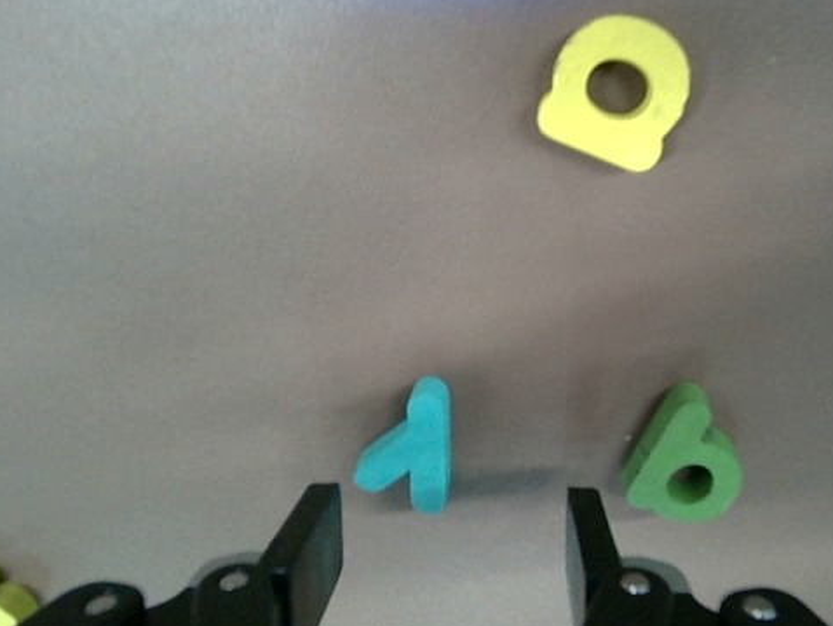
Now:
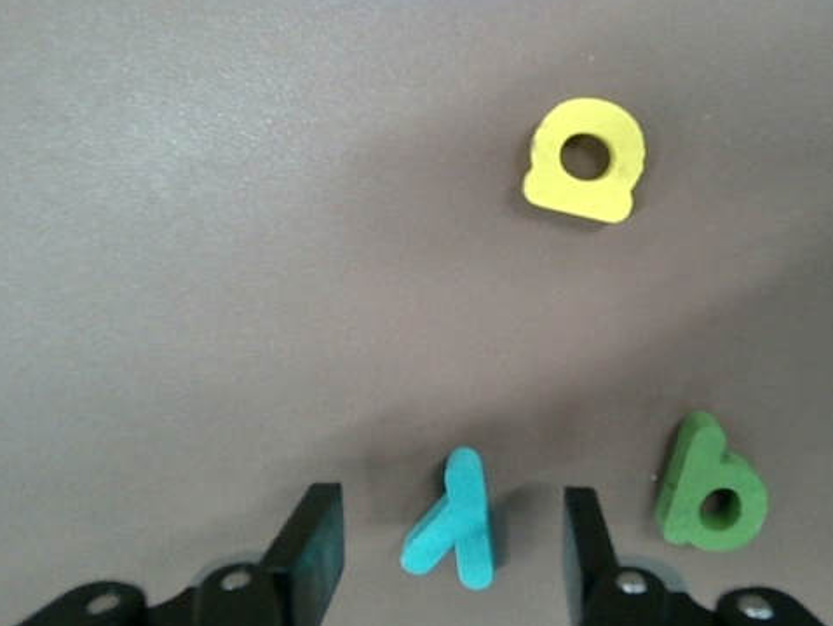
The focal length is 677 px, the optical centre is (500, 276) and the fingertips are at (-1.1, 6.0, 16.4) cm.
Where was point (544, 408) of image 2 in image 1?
[523, 352]
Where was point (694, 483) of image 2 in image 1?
[668, 456]
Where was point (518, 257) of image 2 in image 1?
[520, 189]
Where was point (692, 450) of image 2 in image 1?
[673, 424]
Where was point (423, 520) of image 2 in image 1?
[380, 441]
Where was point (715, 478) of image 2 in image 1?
[691, 454]
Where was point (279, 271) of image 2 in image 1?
[252, 161]
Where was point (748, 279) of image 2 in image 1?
[776, 254]
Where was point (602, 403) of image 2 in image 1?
[586, 357]
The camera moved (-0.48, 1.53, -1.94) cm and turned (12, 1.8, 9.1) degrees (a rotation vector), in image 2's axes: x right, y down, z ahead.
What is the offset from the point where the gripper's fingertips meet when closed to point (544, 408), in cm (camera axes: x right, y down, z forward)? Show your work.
Match in image 1: (523, 352)
Lens distortion: small
Without the rotation = (523, 352) rotated by (-12, -1.8, -9.1) degrees = (526, 497)
Shift in y = 497 - 408 = 89 px
Pixels from centre = 497 - 276 = 221 px
Depth = (focal length * move down - pixels from centre * move ahead) / shift = (677 * 1.53 - 221 * (-1.94)) / 89 = (1035.81 - (-428.74)) / 89 = 1464.55 / 89 = 16.5 cm
Right of the camera = (x - centre x) * depth / focal length = (544 - 500) * 16.5 / 677 = 1.1 cm
Down from the camera = (y - centre y) * depth / focal length = (408 - 276) * 16.5 / 677 = 3.2 cm
Offset = (right, down, depth) - fingertips = (1.1, 3.2, 16.5) - (-1.1, 6.0, 16.4) = (2.2, -2.8, 0.1) cm
Would closing now pinch that exact spot? no
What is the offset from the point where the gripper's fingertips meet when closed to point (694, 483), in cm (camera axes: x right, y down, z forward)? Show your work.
Match in image 1: (668, 456)
Lens distortion: small
Without the rotation = (668, 456) rotated by (-12, -1.8, -9.1) degrees = (698, 586)
Shift in y = 586 - 483 = 103 px
Pixels from centre = 586 - 276 = 310 px
Depth = (focal length * move down - pixels from centre * move ahead) / shift = (677 * 1.53 - 310 * (-1.94)) / 103 = (1035.81 - (-601.4)) / 103 = 1637.21 / 103 = 15.9 cm
Right of the camera = (x - centre x) * depth / focal length = (694 - 500) * 15.9 / 677 = 4.6 cm
Down from the camera = (y - centre y) * depth / focal length = (483 - 276) * 15.9 / 677 = 4.9 cm
Offset = (right, down, depth) - fingertips = (4.6, 4.9, 15.9) - (-1.1, 6.0, 16.4) = (5.7, -1.1, -0.5) cm
Would closing now pinch that exact spot? no
